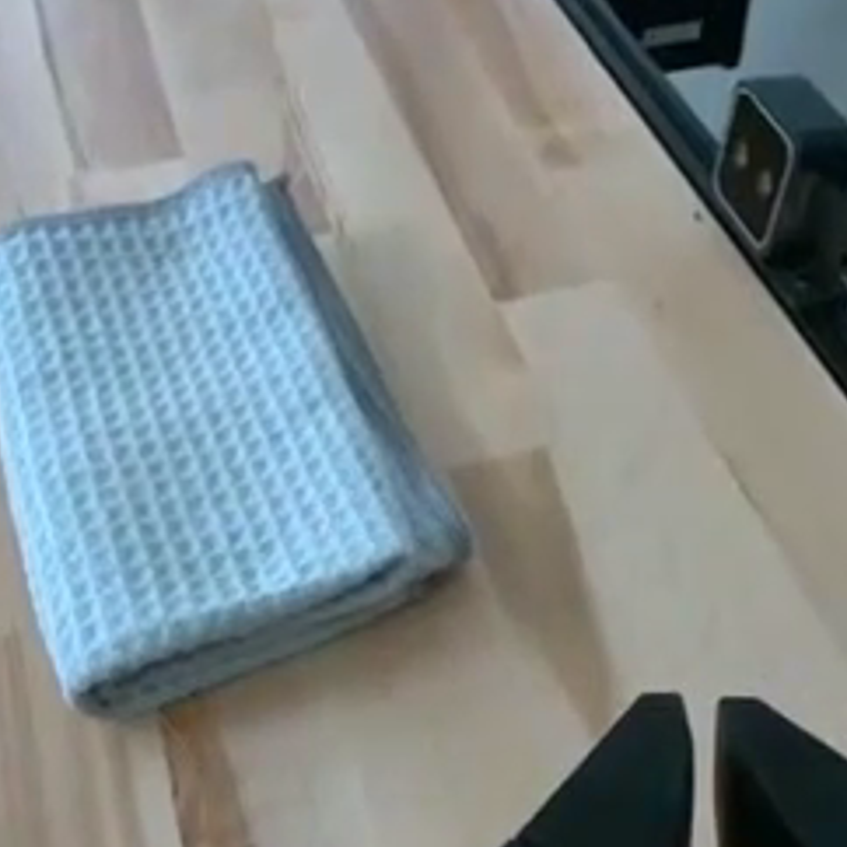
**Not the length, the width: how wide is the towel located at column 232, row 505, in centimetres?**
10.9 cm

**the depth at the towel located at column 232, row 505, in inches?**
12.0 in

